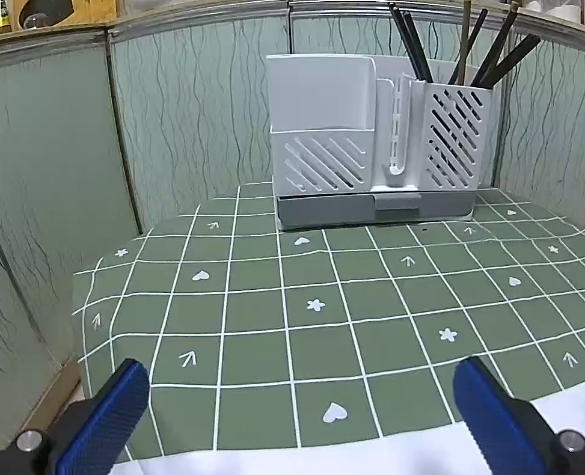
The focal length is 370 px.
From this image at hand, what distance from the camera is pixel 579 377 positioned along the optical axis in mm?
203

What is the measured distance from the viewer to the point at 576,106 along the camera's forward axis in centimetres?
59.4

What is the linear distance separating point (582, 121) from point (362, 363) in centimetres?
78.2

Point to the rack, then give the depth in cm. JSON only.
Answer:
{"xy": [377, 145], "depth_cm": 37.2}

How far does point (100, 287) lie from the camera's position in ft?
1.061

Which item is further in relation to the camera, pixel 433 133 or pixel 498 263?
pixel 433 133

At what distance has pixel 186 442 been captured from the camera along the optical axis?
0.620 ft

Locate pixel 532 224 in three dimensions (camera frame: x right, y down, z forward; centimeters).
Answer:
(31.2, -2.2, 40.9)

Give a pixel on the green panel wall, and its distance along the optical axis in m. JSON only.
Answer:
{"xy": [16, 199], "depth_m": 0.551}

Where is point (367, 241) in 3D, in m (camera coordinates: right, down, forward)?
(0.077, 0.004, 0.378)

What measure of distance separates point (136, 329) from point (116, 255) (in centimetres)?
12.6

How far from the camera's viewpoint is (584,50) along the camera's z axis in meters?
0.531

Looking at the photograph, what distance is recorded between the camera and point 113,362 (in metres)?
0.252

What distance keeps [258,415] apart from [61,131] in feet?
2.398

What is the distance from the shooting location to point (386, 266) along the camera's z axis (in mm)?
339

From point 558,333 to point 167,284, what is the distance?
350 mm

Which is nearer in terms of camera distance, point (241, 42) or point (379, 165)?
point (379, 165)

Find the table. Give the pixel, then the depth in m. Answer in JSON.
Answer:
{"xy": [359, 308], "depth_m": 0.289}

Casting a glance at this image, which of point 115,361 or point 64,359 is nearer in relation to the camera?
point 115,361

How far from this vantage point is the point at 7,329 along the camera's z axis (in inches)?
20.69
